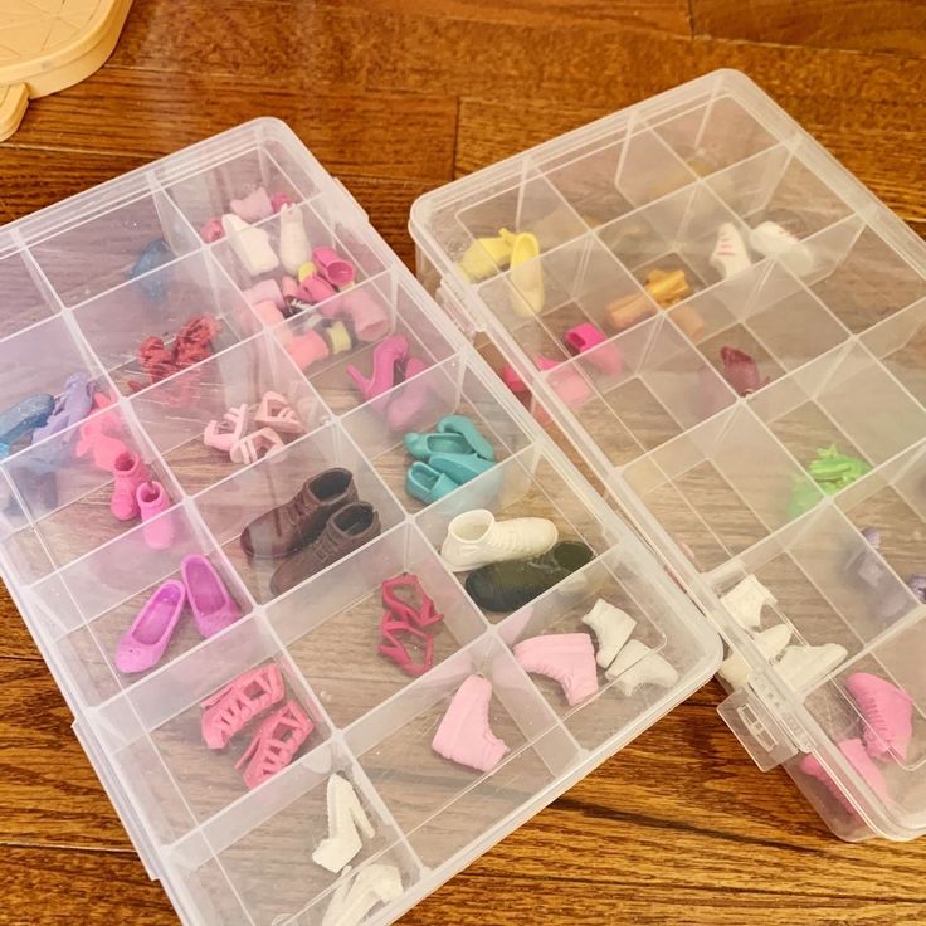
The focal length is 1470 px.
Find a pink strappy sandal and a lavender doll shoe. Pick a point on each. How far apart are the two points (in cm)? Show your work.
Pink strappy sandal: at (276, 744), depth ~ 36.1 cm
Lavender doll shoe: at (151, 629), depth ~ 37.7 cm
Gap across the image ~ 4.3 cm
Depth gap = 37.7 - 36.1 = 1.6 cm
Distance = sqrt(gap across the image**2 + depth gap**2) = sqrt(4.3**2 + 1.6**2) = 4.6 cm
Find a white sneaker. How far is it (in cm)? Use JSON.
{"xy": [495, 539], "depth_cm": 38.1}
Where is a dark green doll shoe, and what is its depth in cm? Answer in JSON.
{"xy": [525, 576], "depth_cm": 38.3}
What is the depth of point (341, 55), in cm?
48.8
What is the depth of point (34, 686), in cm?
37.3
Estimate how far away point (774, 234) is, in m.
0.446
